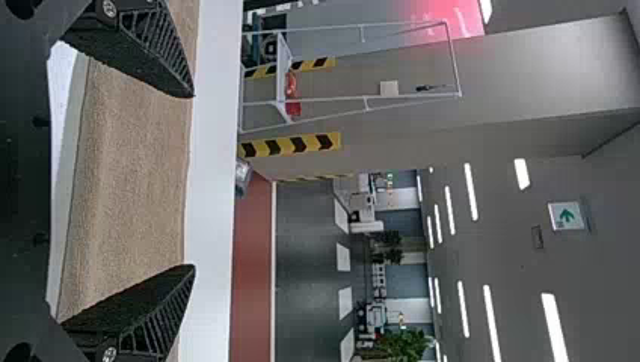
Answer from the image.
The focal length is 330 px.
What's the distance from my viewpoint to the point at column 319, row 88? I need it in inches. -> Roughly 94.2 inches from the viewpoint.
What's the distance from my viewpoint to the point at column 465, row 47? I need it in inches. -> Roughly 88.2 inches from the viewpoint.
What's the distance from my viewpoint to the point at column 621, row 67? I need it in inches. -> Roughly 78.2 inches from the viewpoint.
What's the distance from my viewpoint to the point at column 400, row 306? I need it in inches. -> Roughly 525.3 inches from the viewpoint.
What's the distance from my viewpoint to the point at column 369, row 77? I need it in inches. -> Roughly 91.9 inches from the viewpoint.
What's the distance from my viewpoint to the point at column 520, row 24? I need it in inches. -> Roughly 149.5 inches from the viewpoint.
